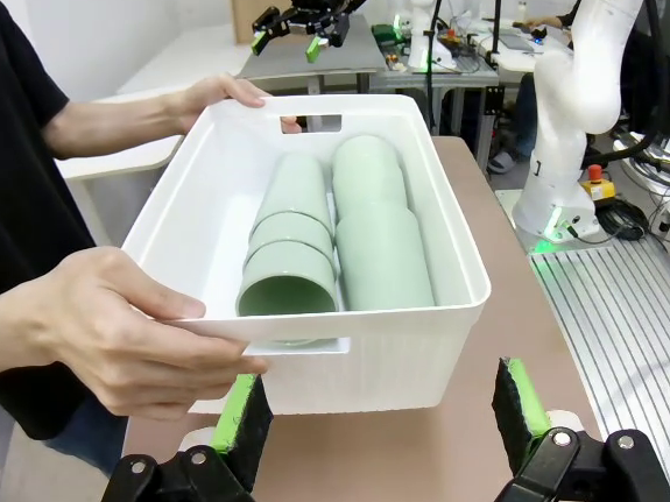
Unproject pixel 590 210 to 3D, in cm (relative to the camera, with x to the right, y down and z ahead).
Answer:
(58.9, -9.5, 85.2)

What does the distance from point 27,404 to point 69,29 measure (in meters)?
1.831

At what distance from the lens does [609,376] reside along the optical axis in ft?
2.032

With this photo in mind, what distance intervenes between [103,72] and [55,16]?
487mm

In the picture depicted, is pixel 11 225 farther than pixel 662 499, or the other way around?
pixel 11 225

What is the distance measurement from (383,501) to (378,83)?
1.742 meters

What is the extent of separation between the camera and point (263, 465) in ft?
1.431

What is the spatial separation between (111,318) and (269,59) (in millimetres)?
1908

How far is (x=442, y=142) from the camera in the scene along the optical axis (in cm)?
95.2

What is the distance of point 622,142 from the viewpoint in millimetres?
1021

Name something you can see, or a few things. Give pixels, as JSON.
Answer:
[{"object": "basket", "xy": [372, 361]}]

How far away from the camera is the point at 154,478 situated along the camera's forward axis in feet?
0.293

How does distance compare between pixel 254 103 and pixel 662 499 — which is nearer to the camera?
pixel 662 499

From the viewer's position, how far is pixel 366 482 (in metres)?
0.416

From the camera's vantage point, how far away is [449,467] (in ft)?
1.381

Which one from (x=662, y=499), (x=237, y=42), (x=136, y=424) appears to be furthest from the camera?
(x=237, y=42)

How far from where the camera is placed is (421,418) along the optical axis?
1.540 ft

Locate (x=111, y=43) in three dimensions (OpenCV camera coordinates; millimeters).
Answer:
(-1241, -1137, 1907)
